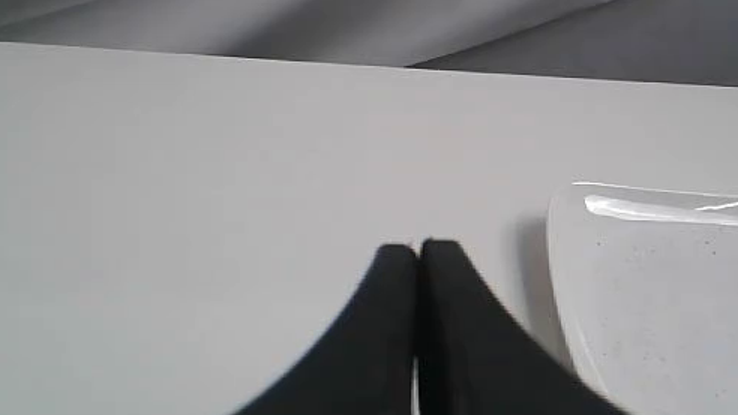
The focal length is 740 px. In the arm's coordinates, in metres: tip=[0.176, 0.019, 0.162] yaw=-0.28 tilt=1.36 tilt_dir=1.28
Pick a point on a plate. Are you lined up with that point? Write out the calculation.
Plate: pixel (731, 343)
Spot straight below the gripper: below the picture
Offset right in the picture ≈ 0.175 m
Offset up in the picture ≈ 0.184 m
Picture right, in the arm's axes = (cos(yaw), sin(yaw)) = (cos(-0.28), sin(-0.28)) = (0.961, -0.276)
Picture up, in the arm's axes = (-sin(yaw), cos(yaw)) = (0.276, 0.961)
Move = offset right × picture right + offset up × picture up = 0.175 × (0.961, -0.276) + 0.184 × (0.276, 0.961) = (0.219, 0.129) m
New position = tip + move = (0.176, 0.019) + (0.219, 0.129) = (0.395, 0.148) m
Distance to move = √(0.219² + 0.129²) = 0.254 m
Lined up (within 0.02 m)? 0.254 ≥ 0.02, so no
